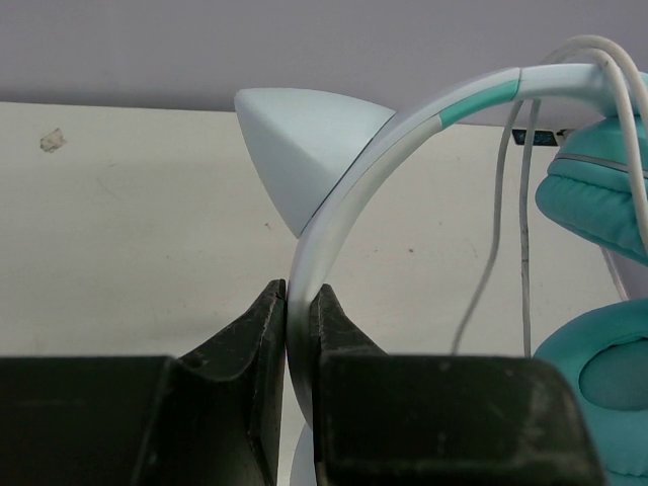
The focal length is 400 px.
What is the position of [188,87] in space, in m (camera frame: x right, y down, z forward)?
(-0.162, -0.202, 0.502)

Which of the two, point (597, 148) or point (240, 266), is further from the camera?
point (240, 266)

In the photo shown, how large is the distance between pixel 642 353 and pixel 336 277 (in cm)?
37.0

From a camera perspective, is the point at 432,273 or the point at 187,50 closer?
the point at 187,50

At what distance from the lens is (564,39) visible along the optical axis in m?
0.54

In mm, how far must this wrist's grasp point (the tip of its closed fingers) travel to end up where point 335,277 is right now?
367

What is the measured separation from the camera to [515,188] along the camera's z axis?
673 millimetres

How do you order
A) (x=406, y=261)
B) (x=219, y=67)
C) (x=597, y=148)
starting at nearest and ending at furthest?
(x=597, y=148), (x=219, y=67), (x=406, y=261)

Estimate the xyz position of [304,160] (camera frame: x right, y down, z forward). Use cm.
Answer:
(-0.4, -2.5, 11.7)

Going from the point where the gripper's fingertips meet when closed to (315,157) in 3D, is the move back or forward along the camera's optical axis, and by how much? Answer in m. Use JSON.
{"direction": "back", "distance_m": 0.034}

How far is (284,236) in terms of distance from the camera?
1.672ft

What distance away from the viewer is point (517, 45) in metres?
0.53

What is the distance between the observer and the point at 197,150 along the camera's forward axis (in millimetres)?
510

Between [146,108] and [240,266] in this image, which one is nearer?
[240,266]

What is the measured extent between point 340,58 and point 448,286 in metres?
0.34

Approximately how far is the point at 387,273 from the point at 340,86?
267mm

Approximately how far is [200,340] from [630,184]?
1.351 ft

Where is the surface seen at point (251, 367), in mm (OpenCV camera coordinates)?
(-12, 22, 72)

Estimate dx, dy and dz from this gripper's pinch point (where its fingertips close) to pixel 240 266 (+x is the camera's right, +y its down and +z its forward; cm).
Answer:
(-8.6, 0.7, 33.0)

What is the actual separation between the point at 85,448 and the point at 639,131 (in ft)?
0.47

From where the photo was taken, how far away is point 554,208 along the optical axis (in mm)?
132

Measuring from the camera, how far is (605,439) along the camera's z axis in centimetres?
15.0

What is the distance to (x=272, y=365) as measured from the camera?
0.08 meters

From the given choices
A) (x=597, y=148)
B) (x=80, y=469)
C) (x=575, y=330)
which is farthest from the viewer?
(x=575, y=330)

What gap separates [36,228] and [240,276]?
0.22 m

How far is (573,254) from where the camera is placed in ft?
2.19

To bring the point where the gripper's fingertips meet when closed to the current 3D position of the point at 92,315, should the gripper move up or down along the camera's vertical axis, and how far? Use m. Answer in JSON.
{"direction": "down", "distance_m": 0.055}
